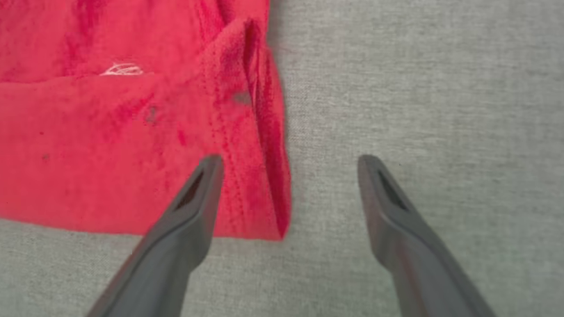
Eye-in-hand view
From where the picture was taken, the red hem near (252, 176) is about 14.1 centimetres away.
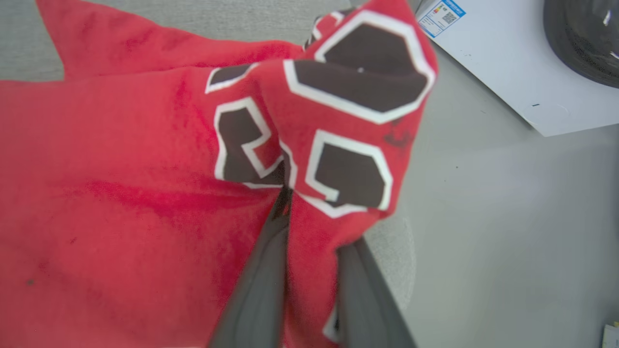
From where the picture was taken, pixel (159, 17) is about 15.3 centimetres away.
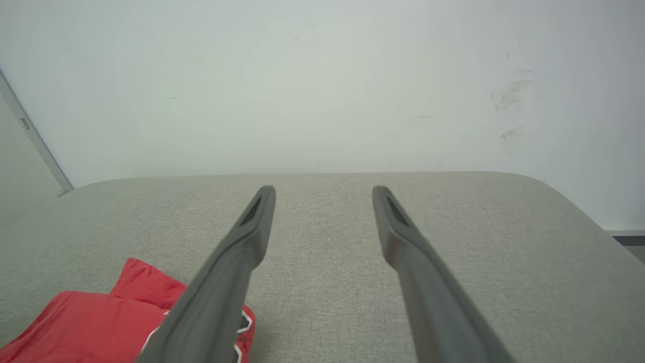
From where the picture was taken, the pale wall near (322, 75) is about 59.3 centimetres away.
